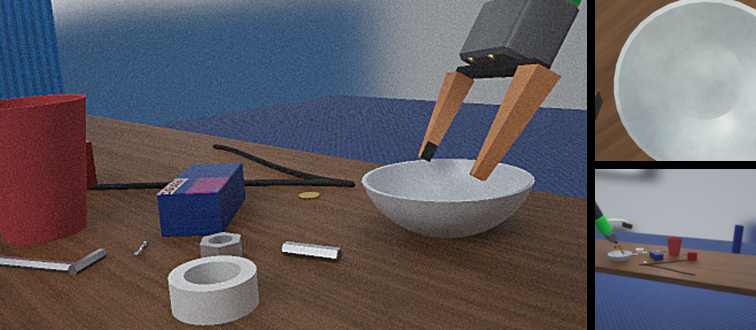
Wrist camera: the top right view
Q: Check whether the distance from the camera to the bowl at [703, 82] is below 38cm. (yes/no)
A: yes
Q: Pick the farther one: the surface at [639, 5] or the surface at [635, 146].
A: the surface at [635, 146]
Q: how much behind the surface at [682, 87] is the surface at [612, 149]
A: 2.6cm
Q: Less than 7cm between the lens and the surface at [742, 23]? (yes/no)
A: no
Q: So how far is the surface at [612, 149] from the bowl at [703, 82]?
A: 10.5cm
Q: Work out how far the surface at [716, 8] is from the camera's viewpoint.
A: 12.8cm
Q: What distance separates the surface at [682, 87] from the surface at [716, 8]?
A: 6.8cm
